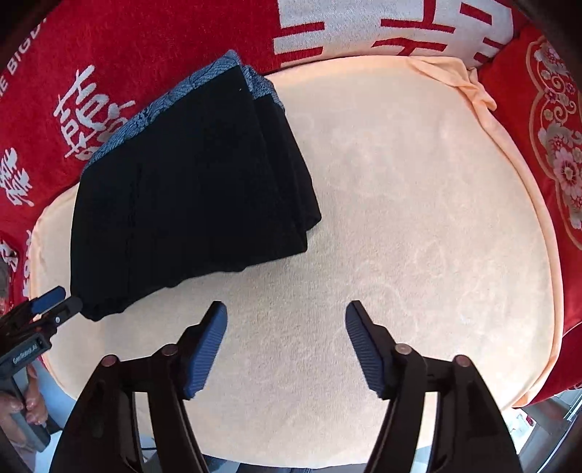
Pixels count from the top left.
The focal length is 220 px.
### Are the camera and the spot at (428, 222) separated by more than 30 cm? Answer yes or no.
no

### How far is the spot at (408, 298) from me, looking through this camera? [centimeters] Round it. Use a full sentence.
As far as I can tell, the spot at (408, 298) is 16 cm from the camera.

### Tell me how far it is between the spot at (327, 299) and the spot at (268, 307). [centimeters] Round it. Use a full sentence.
A straight line from the spot at (327, 299) to the spot at (268, 307) would be 5 cm long.

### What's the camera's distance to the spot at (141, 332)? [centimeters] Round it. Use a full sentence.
Looking through the camera, the spot at (141, 332) is about 21 cm away.

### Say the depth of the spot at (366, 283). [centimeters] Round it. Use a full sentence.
The depth at the spot at (366, 283) is 17 cm.

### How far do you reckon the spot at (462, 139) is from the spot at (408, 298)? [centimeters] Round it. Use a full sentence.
Going straight from the spot at (462, 139) to the spot at (408, 298) covers 19 cm.

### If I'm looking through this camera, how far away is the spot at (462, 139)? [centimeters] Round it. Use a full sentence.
The spot at (462, 139) has a depth from the camera of 17 cm.

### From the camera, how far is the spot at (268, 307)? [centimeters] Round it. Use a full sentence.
The z-distance from the camera to the spot at (268, 307) is 18 cm.

